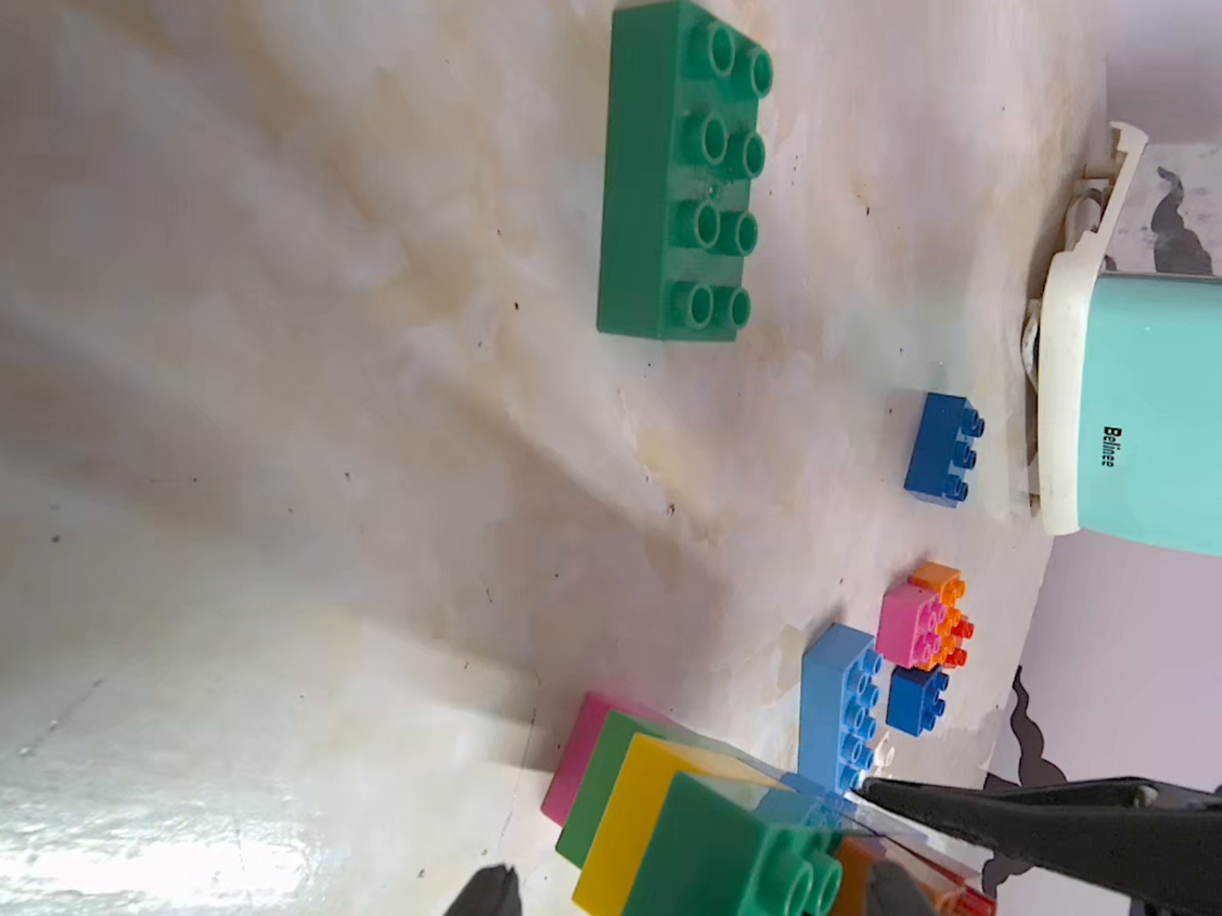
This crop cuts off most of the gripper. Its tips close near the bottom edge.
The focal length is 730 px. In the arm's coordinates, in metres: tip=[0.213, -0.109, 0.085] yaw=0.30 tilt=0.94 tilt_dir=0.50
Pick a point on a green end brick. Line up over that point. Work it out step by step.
Green end brick: pixel (720, 913)
Going straight down, the gripper lands at: (366, 712)
Gap right in the image ≈ 0.013 m
Gap up in the image ≈ -0.012 m
Image right, in the arm's axes = (cos(yaw), sin(yaw)) = (cos(0.30), sin(0.30)) = (0.955, 0.296)
Image up, in the arm's axes = (-sin(yaw), cos(yaw)) = (-0.296, 0.955)
Move = gap right × image right + gap up × image up = 0.013 × (0.955, 0.296) + (-0.012) × (-0.296, 0.955) = (0.016, -0.008) m
New position = tip + move = (0.213, -0.109) + (0.016, -0.008) = (0.229, -0.117) m
Distance to move = √(0.016² + (-0.008)²) = 0.018 m
Lined up before moving (within 0.02 m)? 0.018 < 0.02, so yes
